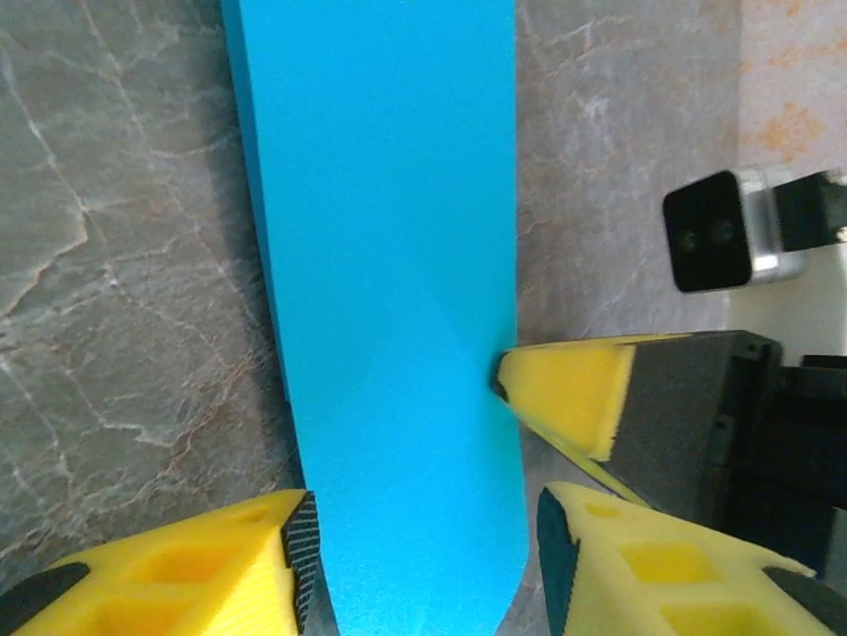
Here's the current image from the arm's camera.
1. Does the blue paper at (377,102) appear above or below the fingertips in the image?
above
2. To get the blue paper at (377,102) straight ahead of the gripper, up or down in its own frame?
up
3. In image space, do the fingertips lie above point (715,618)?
yes
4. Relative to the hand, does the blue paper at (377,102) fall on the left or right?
left
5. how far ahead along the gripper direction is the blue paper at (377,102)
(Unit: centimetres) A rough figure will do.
6
